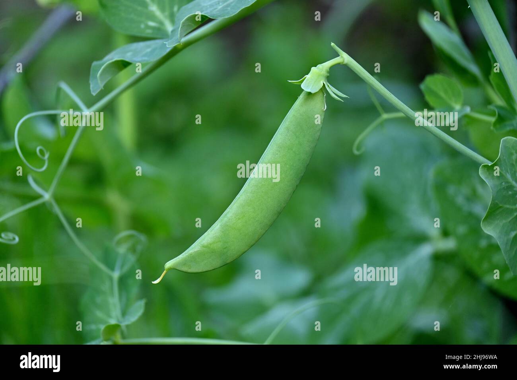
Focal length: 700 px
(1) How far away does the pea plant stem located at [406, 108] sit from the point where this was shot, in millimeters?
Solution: About 189 millimeters.
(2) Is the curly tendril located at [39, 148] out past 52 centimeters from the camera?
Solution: no
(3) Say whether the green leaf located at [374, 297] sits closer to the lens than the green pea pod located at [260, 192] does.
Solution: no
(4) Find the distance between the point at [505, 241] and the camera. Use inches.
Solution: Estimated at 7.6 inches.
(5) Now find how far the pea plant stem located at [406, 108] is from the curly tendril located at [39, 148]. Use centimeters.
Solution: Estimated: 13.5 centimeters.
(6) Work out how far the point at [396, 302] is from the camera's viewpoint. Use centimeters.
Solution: 28.1 centimeters from the camera.
